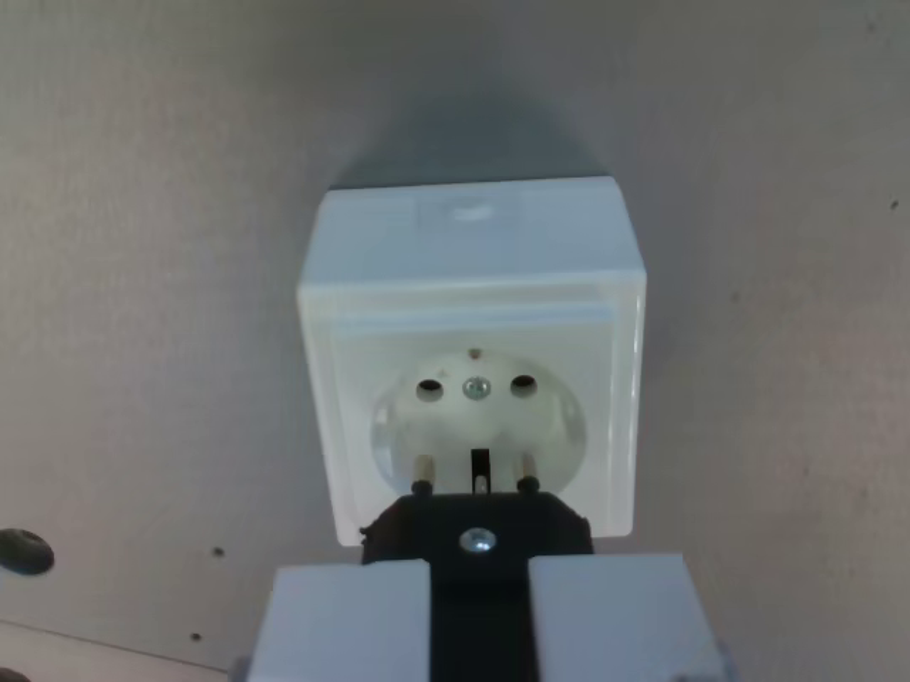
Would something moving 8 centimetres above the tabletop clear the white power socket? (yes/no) yes
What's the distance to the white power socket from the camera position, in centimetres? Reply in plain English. The white power socket sits 14.8 centimetres from the camera.
